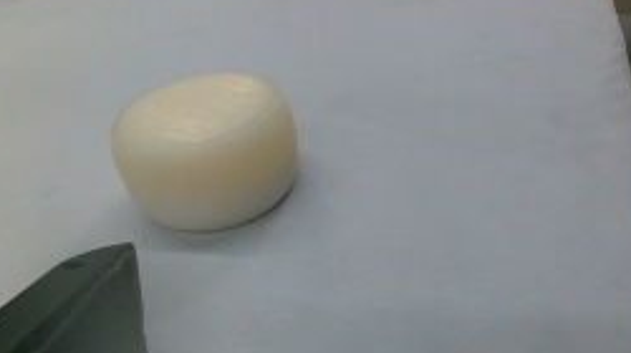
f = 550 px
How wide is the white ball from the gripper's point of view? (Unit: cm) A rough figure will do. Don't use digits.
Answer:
Six centimetres
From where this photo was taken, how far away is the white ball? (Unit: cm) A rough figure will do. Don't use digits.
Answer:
Eighteen centimetres
